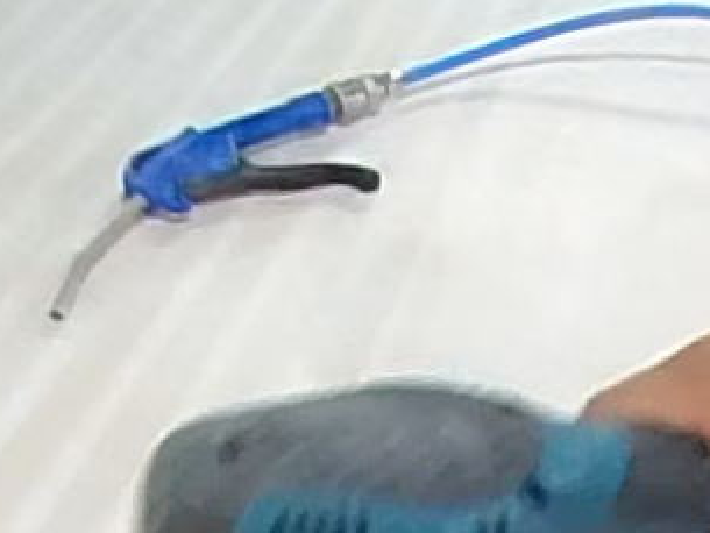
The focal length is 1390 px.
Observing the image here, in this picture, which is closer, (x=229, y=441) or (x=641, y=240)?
(x=229, y=441)

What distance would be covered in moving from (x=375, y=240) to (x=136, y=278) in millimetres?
135

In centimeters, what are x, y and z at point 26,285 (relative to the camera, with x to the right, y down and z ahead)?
(-16.7, 0.9, 70.3)

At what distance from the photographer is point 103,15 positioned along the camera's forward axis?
1035 millimetres

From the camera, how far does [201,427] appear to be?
40.2cm

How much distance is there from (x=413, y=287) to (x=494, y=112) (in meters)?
0.16

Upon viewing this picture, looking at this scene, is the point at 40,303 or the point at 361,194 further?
the point at 361,194

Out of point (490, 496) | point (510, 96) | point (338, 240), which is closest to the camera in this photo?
point (490, 496)

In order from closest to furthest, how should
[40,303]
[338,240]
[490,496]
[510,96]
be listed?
[490,496]
[40,303]
[338,240]
[510,96]

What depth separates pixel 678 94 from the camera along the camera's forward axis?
0.89m

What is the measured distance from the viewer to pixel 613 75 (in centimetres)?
90.3

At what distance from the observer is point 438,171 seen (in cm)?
81.0

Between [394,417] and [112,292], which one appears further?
[112,292]

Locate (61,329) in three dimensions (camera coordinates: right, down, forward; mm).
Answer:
(-142, 30, 670)

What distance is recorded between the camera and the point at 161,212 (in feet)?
2.45

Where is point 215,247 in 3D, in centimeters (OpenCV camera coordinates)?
(-7.5, -1.0, 74.5)

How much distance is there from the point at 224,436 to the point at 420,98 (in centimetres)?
48.8

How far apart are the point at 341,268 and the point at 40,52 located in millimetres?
397

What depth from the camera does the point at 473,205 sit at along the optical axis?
0.79 metres

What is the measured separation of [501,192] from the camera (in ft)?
2.65

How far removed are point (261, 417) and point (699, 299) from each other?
43.5 cm

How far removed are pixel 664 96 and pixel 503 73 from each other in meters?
0.10

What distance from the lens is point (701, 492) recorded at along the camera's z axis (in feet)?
1.28
